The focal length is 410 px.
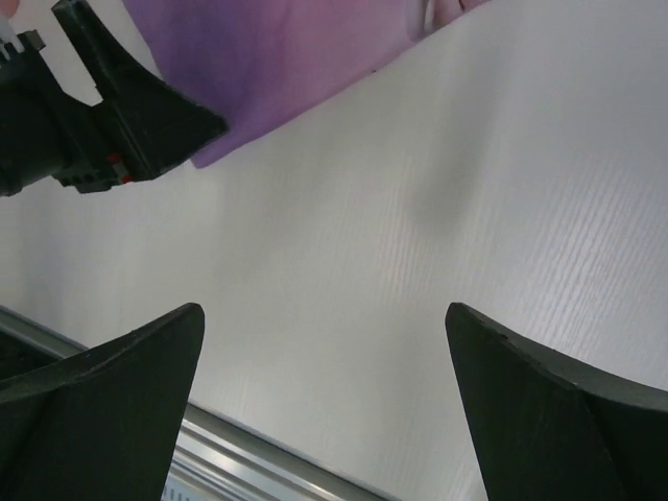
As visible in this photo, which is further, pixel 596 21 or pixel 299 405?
pixel 299 405

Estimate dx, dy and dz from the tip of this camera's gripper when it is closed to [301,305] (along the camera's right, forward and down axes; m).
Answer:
(-0.024, 0.204, 0.024)

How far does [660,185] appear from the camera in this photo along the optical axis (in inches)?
9.64

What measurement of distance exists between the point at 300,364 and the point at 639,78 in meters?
0.321

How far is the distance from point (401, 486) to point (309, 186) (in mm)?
278

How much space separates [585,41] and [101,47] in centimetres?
28.2

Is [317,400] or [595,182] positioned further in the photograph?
[317,400]

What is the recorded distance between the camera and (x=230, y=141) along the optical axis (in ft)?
1.115

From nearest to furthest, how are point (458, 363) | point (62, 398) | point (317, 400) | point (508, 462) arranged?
point (62, 398)
point (508, 462)
point (458, 363)
point (317, 400)

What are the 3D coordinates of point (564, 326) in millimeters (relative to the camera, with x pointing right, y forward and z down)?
(160, 282, 50)

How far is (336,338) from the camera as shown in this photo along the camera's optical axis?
349 millimetres

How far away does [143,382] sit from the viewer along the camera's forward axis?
0.332ft

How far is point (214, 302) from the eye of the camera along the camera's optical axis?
0.388 metres

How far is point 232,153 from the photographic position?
0.342 meters

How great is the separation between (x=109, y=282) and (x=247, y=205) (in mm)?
201

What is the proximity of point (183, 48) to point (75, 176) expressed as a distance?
144 mm

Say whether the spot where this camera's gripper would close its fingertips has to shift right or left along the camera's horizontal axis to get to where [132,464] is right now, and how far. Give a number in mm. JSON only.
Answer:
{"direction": "left", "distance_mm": 44}

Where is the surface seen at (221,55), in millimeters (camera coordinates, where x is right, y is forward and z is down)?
(-90, 325, -159)

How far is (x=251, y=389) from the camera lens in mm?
400

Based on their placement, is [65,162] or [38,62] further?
[65,162]

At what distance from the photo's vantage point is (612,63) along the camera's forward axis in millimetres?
240

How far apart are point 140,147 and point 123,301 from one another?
0.797ft

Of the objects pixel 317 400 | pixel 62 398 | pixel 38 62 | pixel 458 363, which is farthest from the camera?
pixel 317 400

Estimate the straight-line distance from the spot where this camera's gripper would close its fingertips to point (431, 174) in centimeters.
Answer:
17.7

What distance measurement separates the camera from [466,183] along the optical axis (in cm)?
28.4

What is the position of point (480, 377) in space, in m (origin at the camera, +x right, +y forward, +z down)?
(0.042, 0.117, 0.035)

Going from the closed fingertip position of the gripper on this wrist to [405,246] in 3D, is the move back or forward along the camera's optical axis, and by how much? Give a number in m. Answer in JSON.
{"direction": "forward", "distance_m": 0.161}
